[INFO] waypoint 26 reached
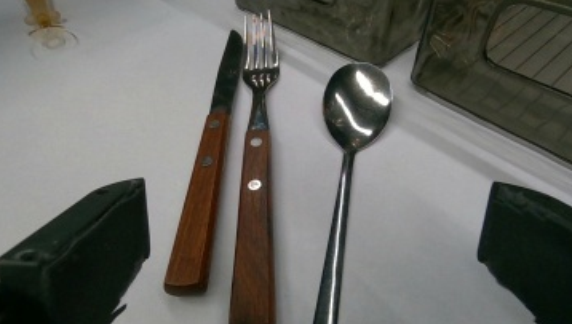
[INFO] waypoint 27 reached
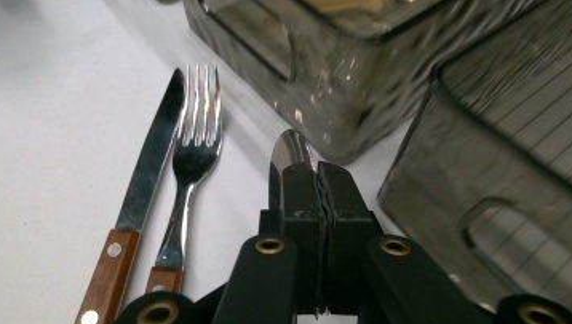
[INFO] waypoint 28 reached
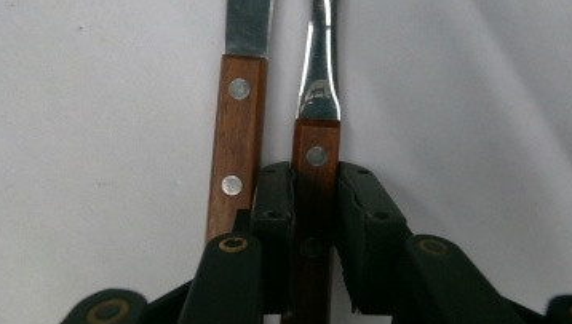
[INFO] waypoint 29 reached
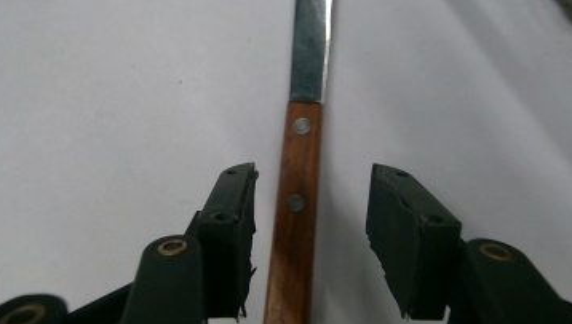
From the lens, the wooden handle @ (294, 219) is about 4.6 inches away.
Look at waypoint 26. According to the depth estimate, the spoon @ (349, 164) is 6.6 inches from the camera.
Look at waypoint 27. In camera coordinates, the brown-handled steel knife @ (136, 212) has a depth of 6.1 inches.
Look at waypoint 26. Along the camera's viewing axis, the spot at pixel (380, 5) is 7.5 inches out.
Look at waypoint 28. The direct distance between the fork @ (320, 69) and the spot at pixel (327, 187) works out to 1.4 inches.
